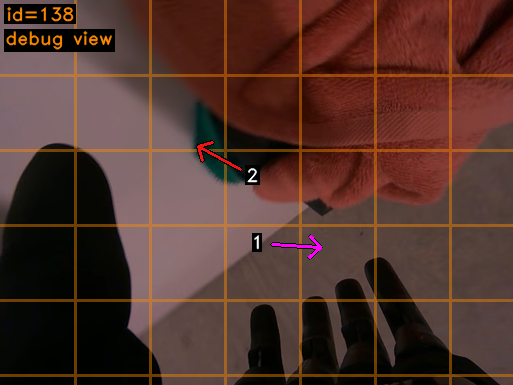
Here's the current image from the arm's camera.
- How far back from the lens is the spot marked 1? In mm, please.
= 597
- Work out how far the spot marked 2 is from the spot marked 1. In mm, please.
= 419
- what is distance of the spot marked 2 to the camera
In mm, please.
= 240
